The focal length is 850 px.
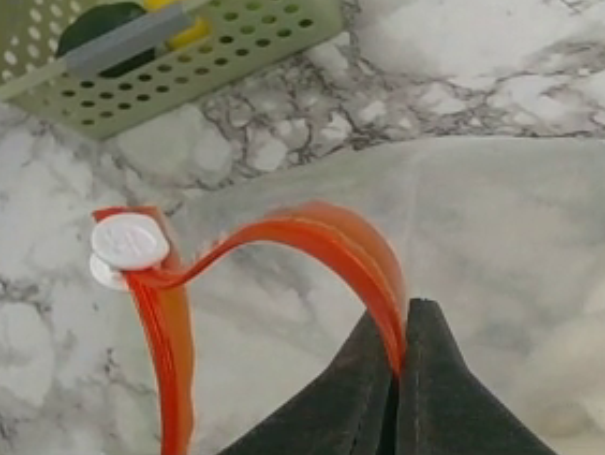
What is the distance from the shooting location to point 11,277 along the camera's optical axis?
22.88 inches

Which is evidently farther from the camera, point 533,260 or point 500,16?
point 500,16

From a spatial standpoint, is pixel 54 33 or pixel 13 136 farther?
pixel 13 136

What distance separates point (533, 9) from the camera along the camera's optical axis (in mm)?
436

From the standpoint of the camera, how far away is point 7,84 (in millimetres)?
514

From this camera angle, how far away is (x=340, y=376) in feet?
0.351

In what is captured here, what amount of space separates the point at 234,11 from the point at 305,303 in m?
0.162

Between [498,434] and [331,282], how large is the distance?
0.359 m

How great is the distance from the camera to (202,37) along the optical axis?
48.9 cm

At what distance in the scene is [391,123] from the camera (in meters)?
0.459

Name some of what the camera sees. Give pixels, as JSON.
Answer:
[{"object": "white slider", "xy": [131, 247]}]

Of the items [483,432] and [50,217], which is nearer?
[483,432]

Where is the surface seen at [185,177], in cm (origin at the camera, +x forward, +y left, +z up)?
(53.0, 6.9, 3.1)

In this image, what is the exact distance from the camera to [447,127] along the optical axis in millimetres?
438

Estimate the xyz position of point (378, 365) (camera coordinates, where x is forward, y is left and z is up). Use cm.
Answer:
(11.1, -1.0, -1.8)

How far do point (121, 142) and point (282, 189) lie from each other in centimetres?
14.3

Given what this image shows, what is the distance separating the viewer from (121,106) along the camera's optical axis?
546 mm

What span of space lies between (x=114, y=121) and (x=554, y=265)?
1.016 feet
